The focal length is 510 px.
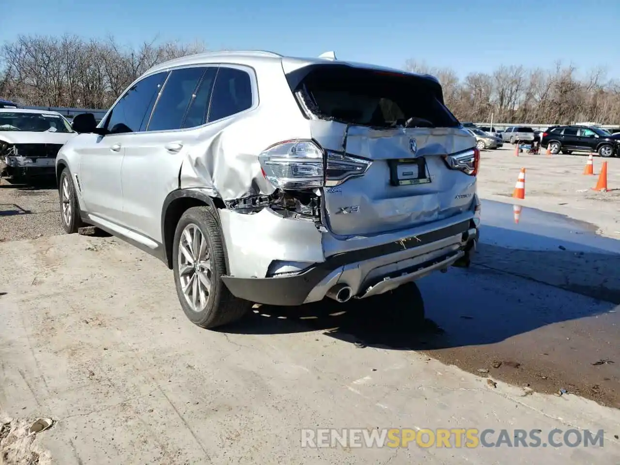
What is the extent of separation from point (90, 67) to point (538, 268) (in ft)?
130

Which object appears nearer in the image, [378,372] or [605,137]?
[378,372]

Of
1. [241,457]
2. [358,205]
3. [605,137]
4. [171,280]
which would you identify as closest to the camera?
[241,457]

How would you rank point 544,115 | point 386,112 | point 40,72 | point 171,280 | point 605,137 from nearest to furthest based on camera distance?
point 386,112 → point 171,280 → point 605,137 → point 40,72 → point 544,115

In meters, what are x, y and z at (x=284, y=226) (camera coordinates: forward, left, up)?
(2.95, 0.15, 0.04)

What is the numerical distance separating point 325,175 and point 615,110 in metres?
87.8

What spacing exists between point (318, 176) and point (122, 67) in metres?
40.2

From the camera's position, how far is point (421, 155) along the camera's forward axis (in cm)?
350

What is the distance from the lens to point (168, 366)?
329 centimetres

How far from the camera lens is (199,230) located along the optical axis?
365 centimetres

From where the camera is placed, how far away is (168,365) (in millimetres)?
3309

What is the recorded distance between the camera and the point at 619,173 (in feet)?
60.8

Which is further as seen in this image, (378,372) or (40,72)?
(40,72)

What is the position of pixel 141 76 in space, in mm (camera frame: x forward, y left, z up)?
(5160, 1725, 1591)

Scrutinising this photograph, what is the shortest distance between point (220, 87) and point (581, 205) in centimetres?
914

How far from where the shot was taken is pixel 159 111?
441 centimetres

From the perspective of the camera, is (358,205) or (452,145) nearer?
(358,205)

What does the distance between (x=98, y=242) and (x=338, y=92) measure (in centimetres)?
405

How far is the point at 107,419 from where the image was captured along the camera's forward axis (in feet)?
8.89

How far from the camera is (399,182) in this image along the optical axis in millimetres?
3354

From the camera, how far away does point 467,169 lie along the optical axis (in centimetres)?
395

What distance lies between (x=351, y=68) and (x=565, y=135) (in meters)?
33.1

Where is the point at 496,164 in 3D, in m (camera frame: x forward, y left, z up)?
(21.66, -7.99, 2.90)
